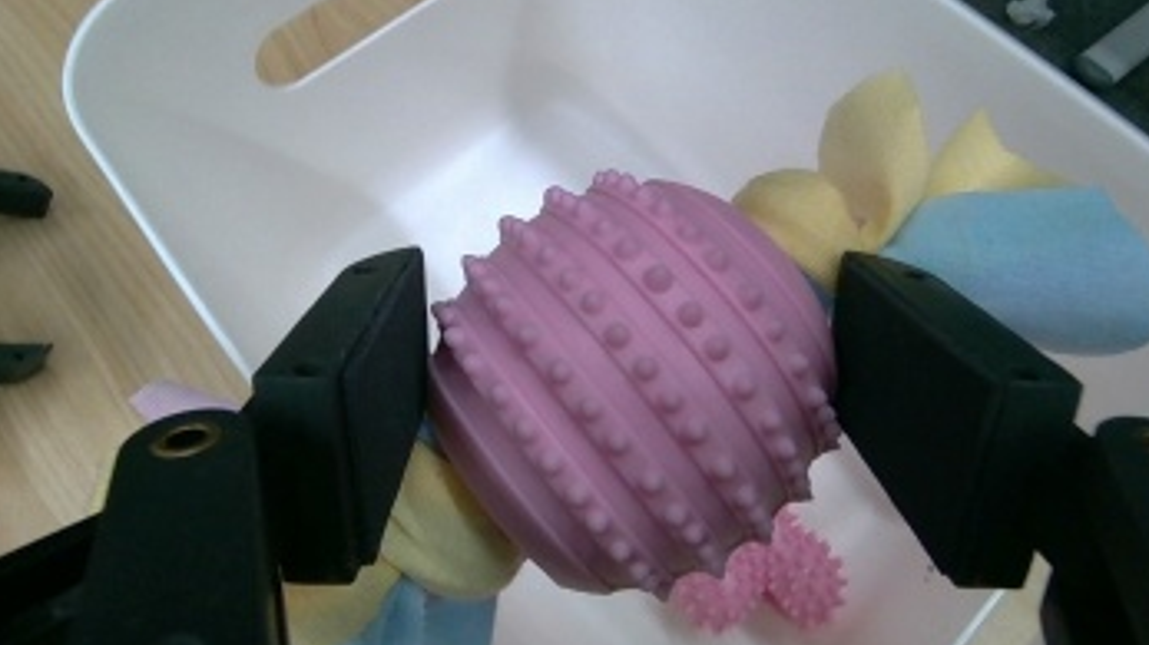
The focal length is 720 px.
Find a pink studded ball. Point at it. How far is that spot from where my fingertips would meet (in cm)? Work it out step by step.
Where the fingertips would meet: at (628, 319), depth ≈ 11.2 cm
Pink studded ball: at (634, 365), depth ≈ 8.2 cm
Forward = object depth - fingertip depth = 8.2 - 11.2 = -3.0 cm
Right of the fingertips ≈ -0.2 cm
Down from the fingertips ≈ 0.3 cm
Straight-line distance = √(forward² + right² + down²) = √((-3.0)² + (-0.2)² + 0.3²) = 3.0 cm
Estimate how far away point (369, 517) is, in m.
0.075
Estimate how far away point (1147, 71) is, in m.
1.146
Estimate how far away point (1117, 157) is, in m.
0.168
